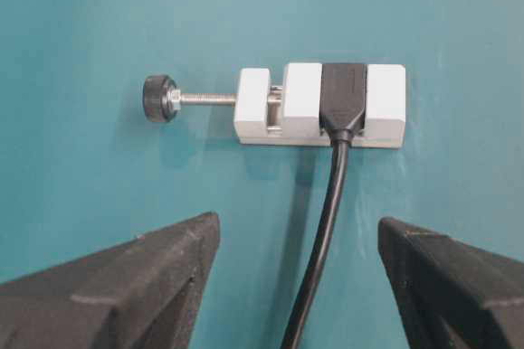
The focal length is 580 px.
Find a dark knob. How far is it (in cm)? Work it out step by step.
Position in the image: (157, 108)
Endpoints: (158, 75), (160, 121)
Size in the image = √((160 − 158)² + (121 − 75)²) = 46 px
Physical size ≈ 1.8 cm
Depth = focal length × physical size / size in the image = 580 × 1.8 / 46 = 22.7 cm
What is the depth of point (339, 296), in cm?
20.5
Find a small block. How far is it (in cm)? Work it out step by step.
Position in the image: (302, 77)
Endpoints: (300, 136), (302, 63)
Size in the image = √((302 − 300)² + (136 − 63)²) = 73 px
Physical size ≈ 2.8 cm
Depth = focal length × physical size / size in the image = 580 × 2.8 / 73 = 22.2 cm
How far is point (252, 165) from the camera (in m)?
0.231
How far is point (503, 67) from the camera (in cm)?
24.1
